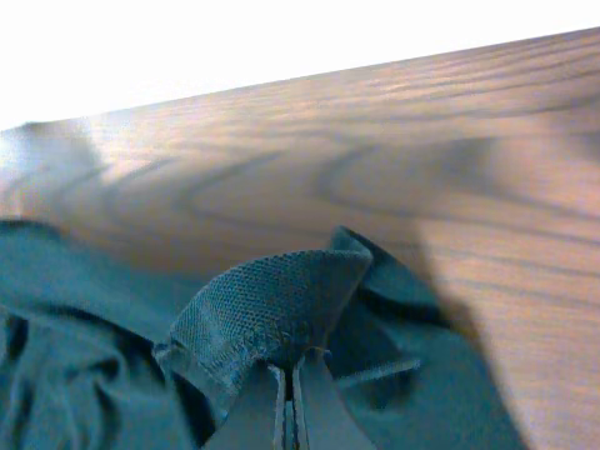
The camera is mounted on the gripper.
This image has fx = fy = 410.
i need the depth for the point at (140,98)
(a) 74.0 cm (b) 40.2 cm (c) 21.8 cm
(b)
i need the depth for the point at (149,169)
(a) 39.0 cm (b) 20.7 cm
(a)
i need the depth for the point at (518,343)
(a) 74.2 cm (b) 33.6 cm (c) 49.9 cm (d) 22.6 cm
(d)
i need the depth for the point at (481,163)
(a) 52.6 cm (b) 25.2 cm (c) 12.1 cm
(b)
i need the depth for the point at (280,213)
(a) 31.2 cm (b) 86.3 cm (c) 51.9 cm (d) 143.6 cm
(a)
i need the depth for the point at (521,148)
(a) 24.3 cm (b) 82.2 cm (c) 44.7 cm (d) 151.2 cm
(a)
